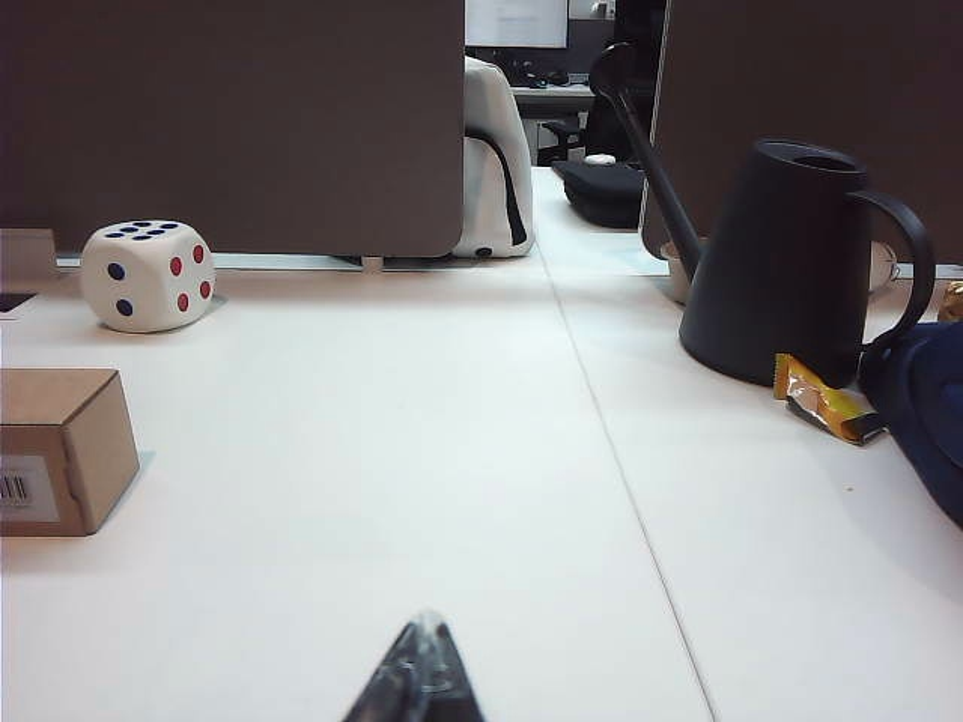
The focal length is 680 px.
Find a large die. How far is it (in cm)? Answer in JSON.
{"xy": [145, 274], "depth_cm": 57.3}
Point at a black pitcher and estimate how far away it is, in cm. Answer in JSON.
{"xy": [790, 263], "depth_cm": 50.8}
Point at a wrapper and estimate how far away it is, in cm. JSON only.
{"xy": [826, 397], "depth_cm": 48.9}
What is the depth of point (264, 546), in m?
0.356
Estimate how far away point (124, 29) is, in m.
0.645
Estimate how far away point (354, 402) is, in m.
0.496
